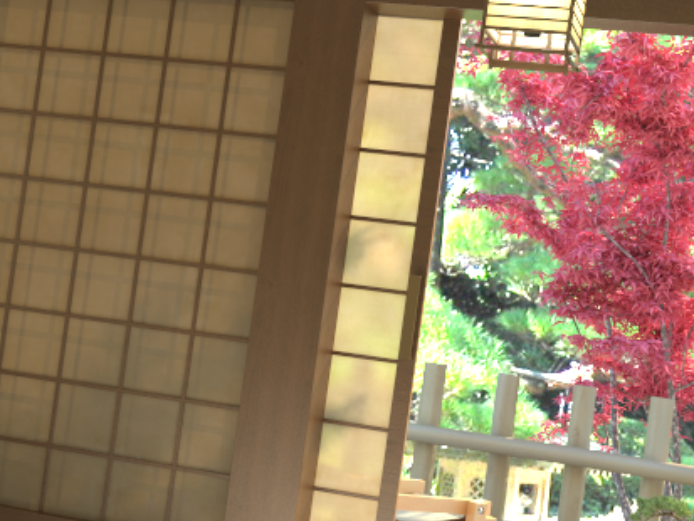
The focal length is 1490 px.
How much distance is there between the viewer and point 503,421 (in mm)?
7842

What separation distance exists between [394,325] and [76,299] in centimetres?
122

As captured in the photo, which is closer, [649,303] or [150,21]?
[150,21]

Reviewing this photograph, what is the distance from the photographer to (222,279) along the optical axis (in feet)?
17.9

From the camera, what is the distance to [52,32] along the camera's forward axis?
225 inches

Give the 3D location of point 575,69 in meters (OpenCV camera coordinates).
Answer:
(0.58, -0.48, 3.81)

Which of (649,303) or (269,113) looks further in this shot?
(649,303)

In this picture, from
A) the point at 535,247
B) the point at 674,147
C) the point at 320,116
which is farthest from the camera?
the point at 535,247

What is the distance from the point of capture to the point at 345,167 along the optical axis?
5.31 metres

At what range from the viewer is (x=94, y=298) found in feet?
18.3

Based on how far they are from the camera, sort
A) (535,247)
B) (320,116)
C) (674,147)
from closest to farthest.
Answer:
(320,116) → (674,147) → (535,247)

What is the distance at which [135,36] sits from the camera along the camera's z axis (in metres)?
5.62

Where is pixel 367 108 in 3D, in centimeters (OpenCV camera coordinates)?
(7, -56, 548)

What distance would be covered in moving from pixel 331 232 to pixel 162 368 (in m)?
0.84

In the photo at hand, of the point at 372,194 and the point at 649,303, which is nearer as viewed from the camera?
the point at 372,194

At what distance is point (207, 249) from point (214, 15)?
0.87 m

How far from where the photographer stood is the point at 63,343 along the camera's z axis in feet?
18.4

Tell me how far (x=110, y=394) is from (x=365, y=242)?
1.11m

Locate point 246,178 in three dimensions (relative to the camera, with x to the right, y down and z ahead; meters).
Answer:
(-0.37, -0.30, 5.47)

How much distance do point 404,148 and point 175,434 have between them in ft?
4.40

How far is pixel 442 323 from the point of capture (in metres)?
11.4

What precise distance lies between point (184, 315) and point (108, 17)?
1173mm

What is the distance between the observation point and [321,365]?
210 inches
